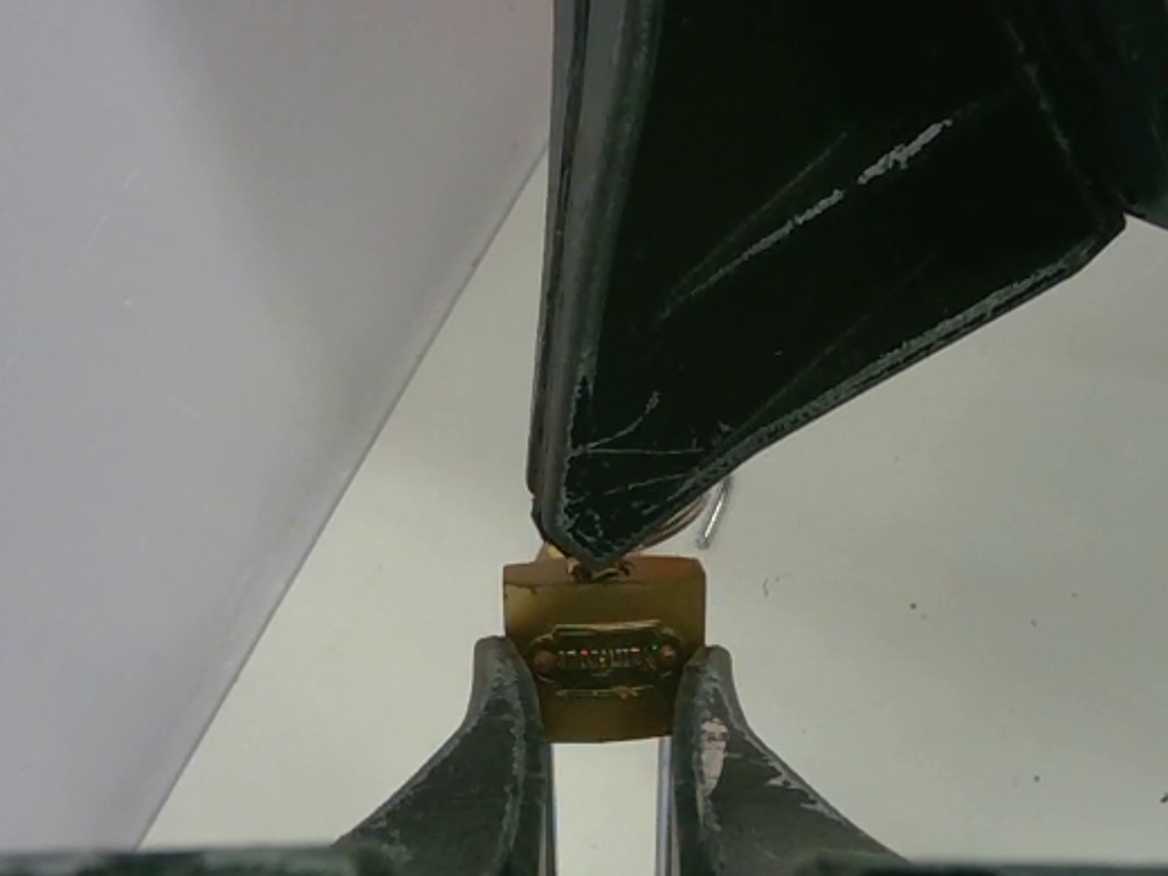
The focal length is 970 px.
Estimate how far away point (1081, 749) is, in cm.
39.6
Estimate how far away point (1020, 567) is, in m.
0.441
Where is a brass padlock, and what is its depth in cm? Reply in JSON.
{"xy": [600, 627], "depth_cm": 13.8}
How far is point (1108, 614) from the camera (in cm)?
41.1
